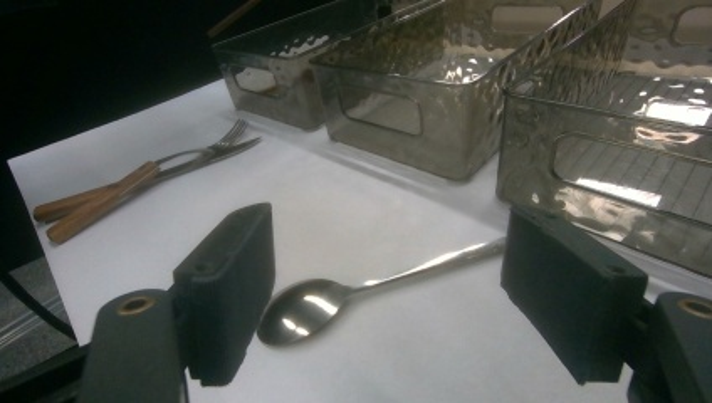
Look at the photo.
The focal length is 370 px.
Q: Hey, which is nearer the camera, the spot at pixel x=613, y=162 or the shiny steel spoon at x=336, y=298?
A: The shiny steel spoon at x=336, y=298 is nearer.
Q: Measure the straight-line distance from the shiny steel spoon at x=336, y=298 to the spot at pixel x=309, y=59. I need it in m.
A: Close to 0.212 meters.
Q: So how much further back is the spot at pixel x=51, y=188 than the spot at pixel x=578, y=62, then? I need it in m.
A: Around 0.085 meters deeper.
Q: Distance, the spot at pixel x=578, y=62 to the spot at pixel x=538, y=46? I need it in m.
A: Just about 0.033 meters.
